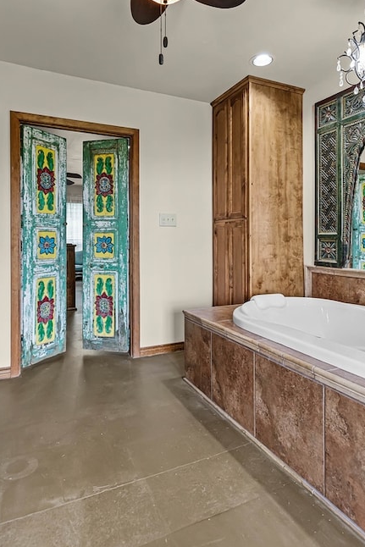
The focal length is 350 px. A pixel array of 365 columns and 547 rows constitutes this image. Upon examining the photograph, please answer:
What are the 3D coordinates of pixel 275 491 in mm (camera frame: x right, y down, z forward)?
(381, 874, 1556)

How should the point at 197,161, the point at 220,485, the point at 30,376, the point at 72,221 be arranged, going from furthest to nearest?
the point at 72,221 → the point at 197,161 → the point at 30,376 → the point at 220,485

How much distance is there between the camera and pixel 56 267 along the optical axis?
3126 millimetres

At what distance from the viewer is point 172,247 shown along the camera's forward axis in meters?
3.24

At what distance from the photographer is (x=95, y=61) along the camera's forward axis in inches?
96.3

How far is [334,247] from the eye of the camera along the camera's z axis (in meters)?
2.85

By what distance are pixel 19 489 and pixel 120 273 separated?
1930mm

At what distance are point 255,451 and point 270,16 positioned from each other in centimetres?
240

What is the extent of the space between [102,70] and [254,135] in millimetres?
1345

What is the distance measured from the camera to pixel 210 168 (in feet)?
10.9

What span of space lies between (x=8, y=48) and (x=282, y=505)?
3083 mm

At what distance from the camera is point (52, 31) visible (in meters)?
2.06

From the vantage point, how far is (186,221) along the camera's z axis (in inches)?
129

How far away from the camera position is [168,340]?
3.31m

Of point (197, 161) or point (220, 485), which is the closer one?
point (220, 485)

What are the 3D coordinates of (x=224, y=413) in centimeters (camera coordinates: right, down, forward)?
(24, 79, 213)

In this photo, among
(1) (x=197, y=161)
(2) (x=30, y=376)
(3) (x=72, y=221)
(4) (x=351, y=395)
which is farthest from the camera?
(3) (x=72, y=221)

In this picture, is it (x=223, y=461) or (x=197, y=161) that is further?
(x=197, y=161)

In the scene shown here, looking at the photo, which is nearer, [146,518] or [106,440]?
[146,518]

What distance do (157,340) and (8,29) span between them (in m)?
2.64

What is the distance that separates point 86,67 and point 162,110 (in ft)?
2.56

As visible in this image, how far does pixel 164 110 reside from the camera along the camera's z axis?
10.1 feet

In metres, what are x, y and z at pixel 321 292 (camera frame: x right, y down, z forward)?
(1.17, 0.14, 2.97)
